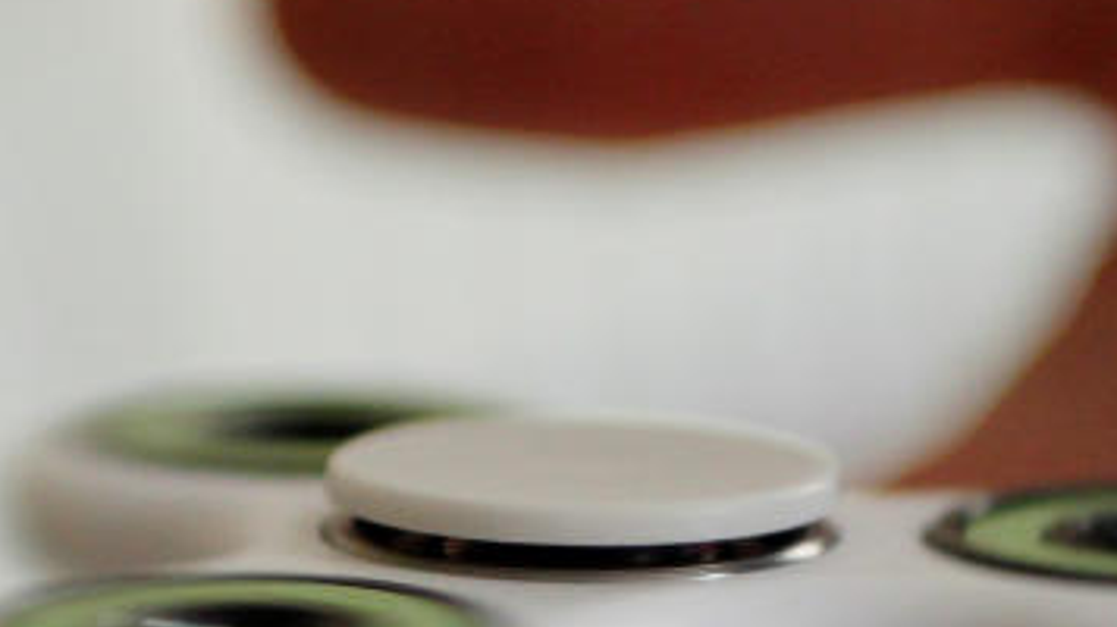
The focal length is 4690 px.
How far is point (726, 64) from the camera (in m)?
0.307
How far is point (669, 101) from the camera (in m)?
0.308
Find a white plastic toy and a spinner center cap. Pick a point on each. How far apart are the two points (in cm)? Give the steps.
White plastic toy: pixel (635, 622), depth ≈ 20.3 cm
Spinner center cap: pixel (585, 478), depth ≈ 22.0 cm
Difference in the image plane ≈ 0.7 cm
Depth difference = 22.0 − 20.3 = 1.7 cm
Distance = √(difference in the image plane² + depth difference²) = √(0.7² + 1.7²) = 1.8 cm
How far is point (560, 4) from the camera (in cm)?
30.5
